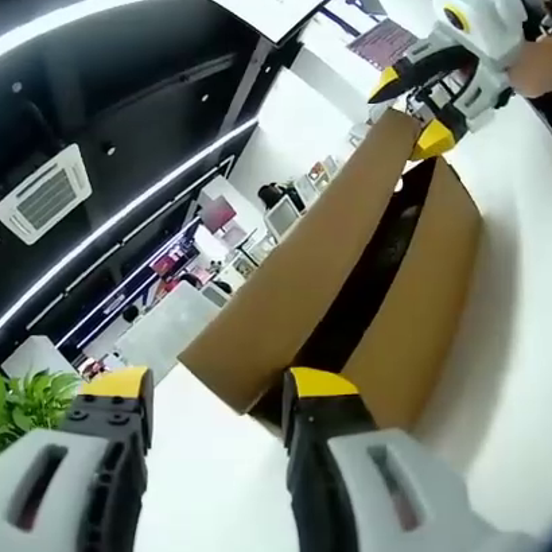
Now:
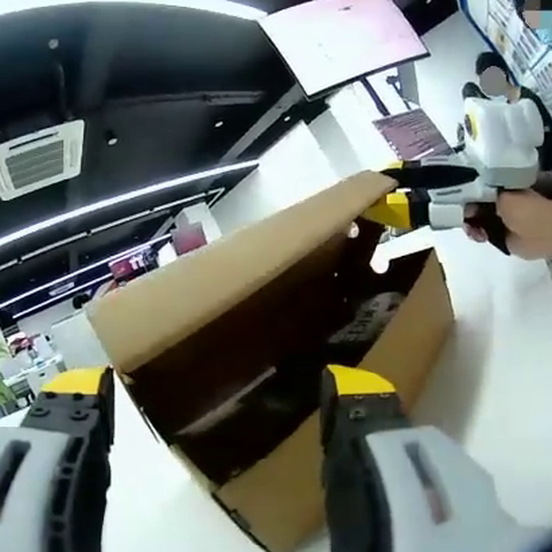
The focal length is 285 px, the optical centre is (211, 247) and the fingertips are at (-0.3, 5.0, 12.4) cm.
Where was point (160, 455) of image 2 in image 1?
[243, 424]
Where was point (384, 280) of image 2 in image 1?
[403, 197]
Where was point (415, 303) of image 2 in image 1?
[434, 212]
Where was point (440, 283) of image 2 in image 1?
[456, 184]
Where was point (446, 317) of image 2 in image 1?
[472, 215]
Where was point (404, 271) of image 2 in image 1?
[418, 184]
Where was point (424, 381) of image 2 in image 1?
[467, 285]
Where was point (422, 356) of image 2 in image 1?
[458, 261]
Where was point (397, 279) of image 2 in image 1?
[414, 193]
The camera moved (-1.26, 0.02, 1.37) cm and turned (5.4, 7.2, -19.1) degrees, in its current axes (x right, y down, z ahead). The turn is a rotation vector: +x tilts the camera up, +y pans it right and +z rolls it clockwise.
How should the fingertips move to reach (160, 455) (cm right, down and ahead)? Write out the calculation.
In image 1: (243, 424)
Lens distortion: too large to triangulate
Estimated depth ≈ 27.6 cm
Right of the camera ≈ -6.2 cm
Down from the camera ≈ 25.5 cm
Offset = (right, down, depth) - fingertips = (-6.2, 25.5, 27.6) - (-0.3, 5.0, 12.4) = (-5.9, 20.5, 15.2) cm
Is that point where the fingertips would close? no
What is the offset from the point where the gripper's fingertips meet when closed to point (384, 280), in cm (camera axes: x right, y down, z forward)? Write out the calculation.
In image 1: (403, 197)
Lens distortion: too large to triangulate
Estimated depth ≈ 28.6 cm
Right of the camera ≈ 20.2 cm
Down from the camera ≈ 3.8 cm
Offset = (right, down, depth) - fingertips = (20.2, 3.8, 28.6) - (-0.3, 5.0, 12.4) = (20.5, -1.2, 16.2) cm
Is that point where the fingertips would close? no
